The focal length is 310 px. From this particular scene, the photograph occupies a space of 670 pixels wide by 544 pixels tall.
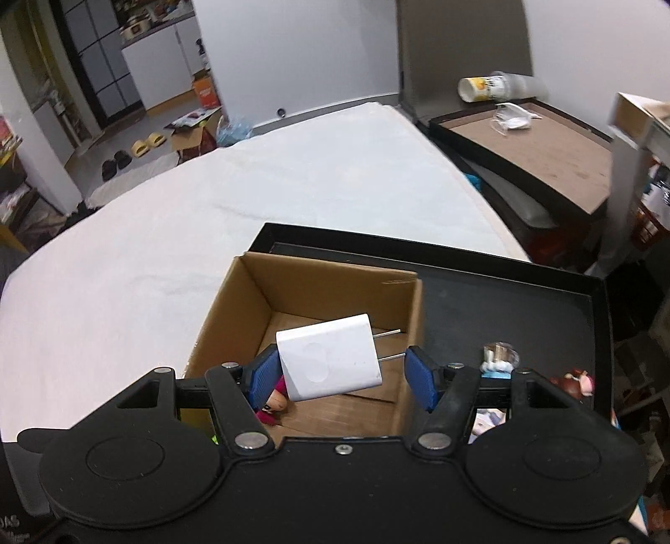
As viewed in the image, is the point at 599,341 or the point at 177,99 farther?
the point at 177,99

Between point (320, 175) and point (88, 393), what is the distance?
1.570 feet

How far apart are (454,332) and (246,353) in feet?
0.665

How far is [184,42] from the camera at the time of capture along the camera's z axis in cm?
168.5

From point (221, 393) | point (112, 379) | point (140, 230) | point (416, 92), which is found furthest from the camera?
point (416, 92)

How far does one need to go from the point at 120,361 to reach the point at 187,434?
378mm

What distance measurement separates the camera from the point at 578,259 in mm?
592

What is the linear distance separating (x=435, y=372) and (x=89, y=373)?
0.454 meters

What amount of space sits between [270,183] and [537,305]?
417 mm

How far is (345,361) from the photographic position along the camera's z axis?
12.9cm

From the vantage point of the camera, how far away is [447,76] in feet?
1.974

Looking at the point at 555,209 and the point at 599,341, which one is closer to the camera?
the point at 599,341

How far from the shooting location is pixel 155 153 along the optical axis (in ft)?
5.152

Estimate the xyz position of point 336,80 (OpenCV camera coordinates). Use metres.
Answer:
(-0.039, -0.978, 1.350)

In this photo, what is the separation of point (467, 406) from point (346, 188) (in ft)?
1.340

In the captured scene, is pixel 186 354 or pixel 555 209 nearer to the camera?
pixel 186 354

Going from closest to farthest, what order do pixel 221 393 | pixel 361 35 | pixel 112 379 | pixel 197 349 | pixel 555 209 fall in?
pixel 221 393, pixel 197 349, pixel 112 379, pixel 555 209, pixel 361 35

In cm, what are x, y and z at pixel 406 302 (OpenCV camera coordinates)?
(5.0, 2.2, 24.7)

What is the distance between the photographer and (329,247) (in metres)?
0.367

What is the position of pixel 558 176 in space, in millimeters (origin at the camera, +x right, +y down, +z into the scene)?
(383, -177, 442)

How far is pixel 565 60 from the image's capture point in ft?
1.652

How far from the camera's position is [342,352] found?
12.9 cm

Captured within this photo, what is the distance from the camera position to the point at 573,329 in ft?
0.883
